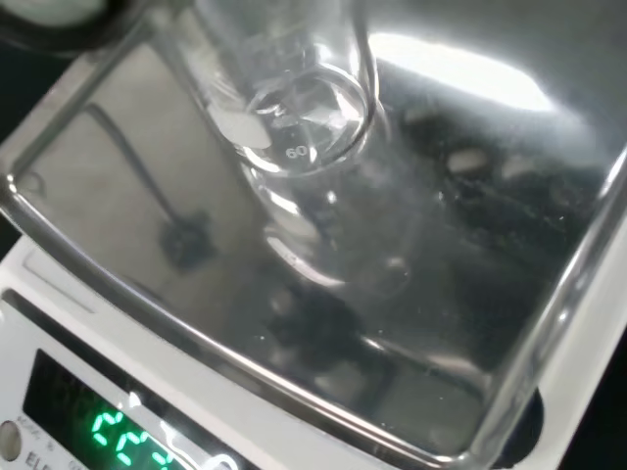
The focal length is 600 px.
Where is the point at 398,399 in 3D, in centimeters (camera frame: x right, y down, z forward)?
(2.0, 4.0, 14.7)

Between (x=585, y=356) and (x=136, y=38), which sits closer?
(x=585, y=356)

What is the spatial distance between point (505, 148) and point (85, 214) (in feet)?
0.434

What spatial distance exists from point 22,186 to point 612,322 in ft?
0.608

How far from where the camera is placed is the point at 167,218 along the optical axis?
18.9cm

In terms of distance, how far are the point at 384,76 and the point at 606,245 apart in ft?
0.273

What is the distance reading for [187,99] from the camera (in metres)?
0.208

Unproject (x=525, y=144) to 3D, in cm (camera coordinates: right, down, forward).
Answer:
(5.8, -2.6, 16.8)

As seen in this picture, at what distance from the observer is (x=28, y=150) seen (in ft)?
0.674

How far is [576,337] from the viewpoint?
153 millimetres

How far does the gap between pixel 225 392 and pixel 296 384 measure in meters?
0.027

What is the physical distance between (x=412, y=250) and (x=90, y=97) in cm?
13.0

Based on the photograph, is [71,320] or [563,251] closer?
[563,251]

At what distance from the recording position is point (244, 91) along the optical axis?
203 mm

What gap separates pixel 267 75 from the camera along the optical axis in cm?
20.4

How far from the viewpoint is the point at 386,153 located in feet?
0.588

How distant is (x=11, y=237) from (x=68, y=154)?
46mm

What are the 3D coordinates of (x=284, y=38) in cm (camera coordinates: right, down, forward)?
(-1.1, -6.8, 20.7)

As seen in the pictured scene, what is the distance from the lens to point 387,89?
0.189 m

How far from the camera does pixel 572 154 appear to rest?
0.163 m
